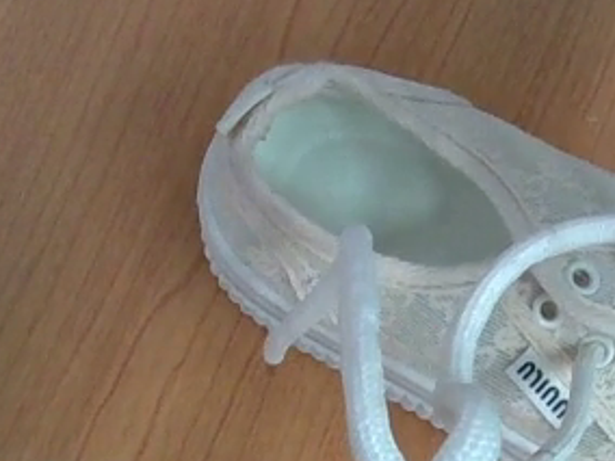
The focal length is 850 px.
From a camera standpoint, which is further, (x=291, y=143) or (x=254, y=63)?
(x=254, y=63)

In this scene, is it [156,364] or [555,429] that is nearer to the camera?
[555,429]

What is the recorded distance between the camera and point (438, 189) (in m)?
0.199

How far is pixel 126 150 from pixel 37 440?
0.094m

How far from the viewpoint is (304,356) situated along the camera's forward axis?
0.860 ft

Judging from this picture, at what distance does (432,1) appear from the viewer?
0.289m

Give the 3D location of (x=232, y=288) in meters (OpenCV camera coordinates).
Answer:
(-0.020, 0.016, 0.238)

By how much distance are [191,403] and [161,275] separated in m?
0.041

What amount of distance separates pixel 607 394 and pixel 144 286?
0.474 ft

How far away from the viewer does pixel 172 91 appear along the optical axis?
11.27 inches

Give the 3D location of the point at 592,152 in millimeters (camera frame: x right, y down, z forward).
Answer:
(94, -26, 273)

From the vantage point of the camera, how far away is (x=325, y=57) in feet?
0.938

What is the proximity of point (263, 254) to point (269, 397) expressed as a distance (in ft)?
0.211

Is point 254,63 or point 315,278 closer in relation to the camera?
point 315,278

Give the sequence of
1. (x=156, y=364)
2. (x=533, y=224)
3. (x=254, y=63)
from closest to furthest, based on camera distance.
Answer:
1. (x=533, y=224)
2. (x=156, y=364)
3. (x=254, y=63)

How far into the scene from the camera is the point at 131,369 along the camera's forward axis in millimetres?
265

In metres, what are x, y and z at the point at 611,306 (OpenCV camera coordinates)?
(0.074, 0.018, 0.198)

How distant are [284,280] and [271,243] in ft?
0.035

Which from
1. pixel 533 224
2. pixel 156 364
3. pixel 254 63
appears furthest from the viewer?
pixel 254 63

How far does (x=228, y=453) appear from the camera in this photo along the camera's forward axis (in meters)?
0.257

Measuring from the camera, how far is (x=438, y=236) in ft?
0.639

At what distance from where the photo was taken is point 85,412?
0.263m

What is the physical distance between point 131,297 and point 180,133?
5.6 centimetres
